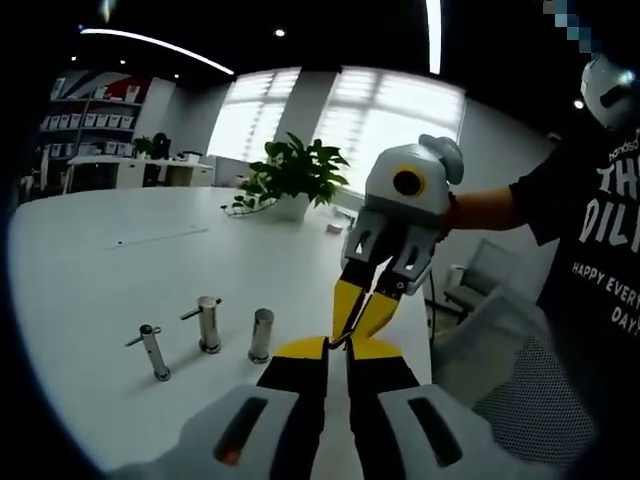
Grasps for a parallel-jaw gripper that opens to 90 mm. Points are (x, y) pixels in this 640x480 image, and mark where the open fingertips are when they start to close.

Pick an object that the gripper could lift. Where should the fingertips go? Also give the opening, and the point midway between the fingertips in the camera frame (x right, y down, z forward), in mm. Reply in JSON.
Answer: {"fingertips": [[169, 335], [235, 318]], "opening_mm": 80, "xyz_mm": [-131, 85, 175]}

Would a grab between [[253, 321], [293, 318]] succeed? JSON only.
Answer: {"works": false, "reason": "slips"}

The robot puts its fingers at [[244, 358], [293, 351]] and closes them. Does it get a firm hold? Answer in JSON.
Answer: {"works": false, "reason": "misses"}

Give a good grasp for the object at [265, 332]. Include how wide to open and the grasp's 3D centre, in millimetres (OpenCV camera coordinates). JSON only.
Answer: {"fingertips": [[241, 332], [280, 339]], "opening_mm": 41, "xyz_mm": [-74, 96, 196]}

